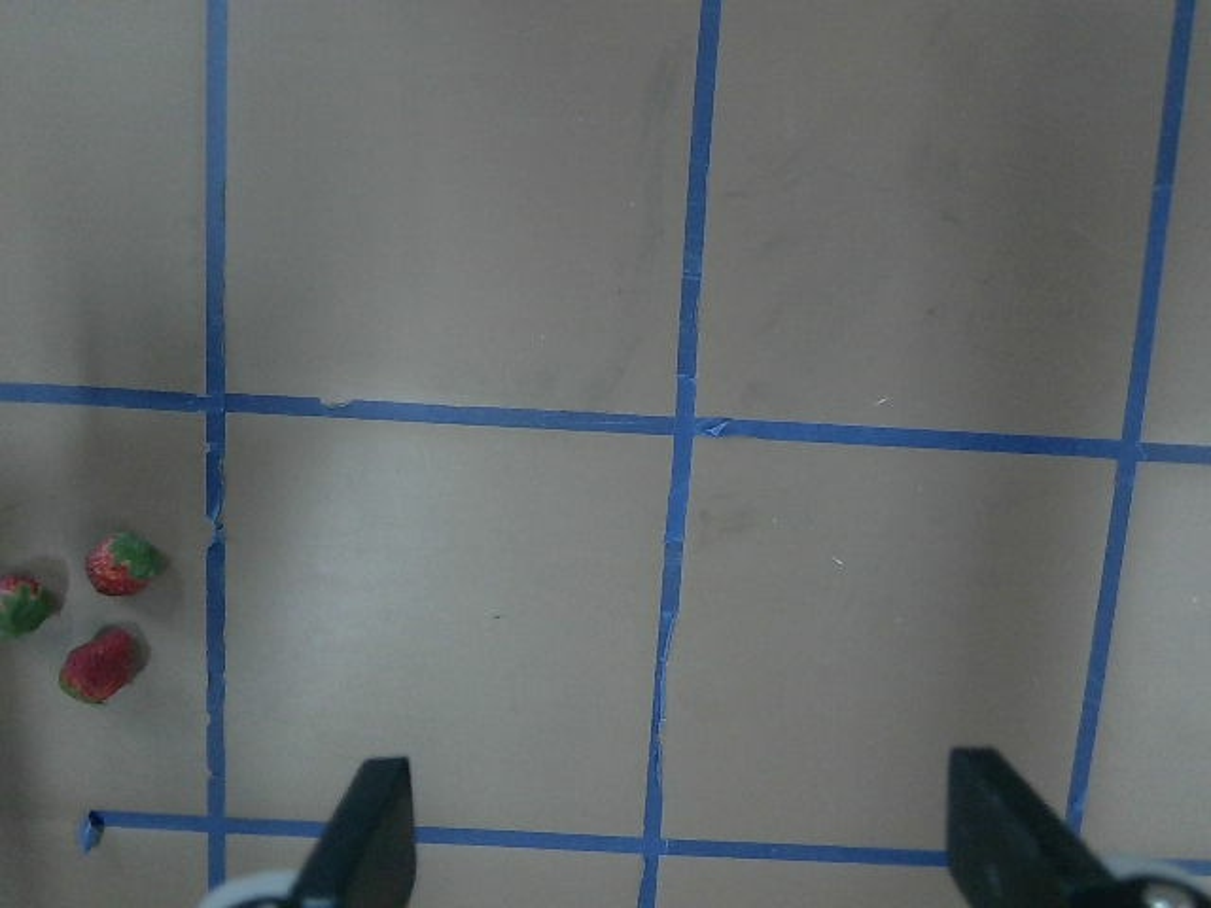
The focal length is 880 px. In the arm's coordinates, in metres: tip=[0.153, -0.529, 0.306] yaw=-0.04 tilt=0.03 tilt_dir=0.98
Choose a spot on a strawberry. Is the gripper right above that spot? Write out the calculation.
Strawberry: pixel (123, 562)
Where the gripper would land: (628, 520)
Offset right in the picture ≈ -0.255 m
Offset up in the picture ≈ -0.010 m
Picture right, in the arm's axes = (cos(yaw), sin(yaw)) = (cos(-0.04), sin(-0.04)) = (0.999, -0.040)
Picture up, in the arm's axes = (-sin(yaw), cos(yaw)) = (0.040, 0.999)
Move = offset right * picture right + offset up * picture up = -0.255 * (0.999, -0.040) + (-0.010) * (0.040, 0.999) = (-0.255, 0.000) m
Target = tip + move = (0.153, -0.529) + (-0.255, 0.000) = (-0.102, -0.529) m
Length of the move = sqrt((-0.255)^2 + 0.000^2) = 0.255 m
Lined up (within 0.02 m)? 0.255 >= 0.02, so no
